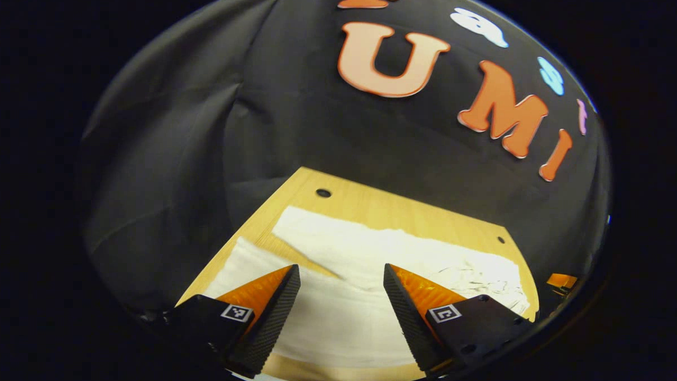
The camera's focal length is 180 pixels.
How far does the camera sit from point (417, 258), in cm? about 42 cm
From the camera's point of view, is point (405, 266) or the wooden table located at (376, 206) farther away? the wooden table located at (376, 206)
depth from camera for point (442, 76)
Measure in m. about 0.40 m
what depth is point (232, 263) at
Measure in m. about 0.29 m
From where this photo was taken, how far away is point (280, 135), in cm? about 64 cm
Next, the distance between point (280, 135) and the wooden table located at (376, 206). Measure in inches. about 19 in
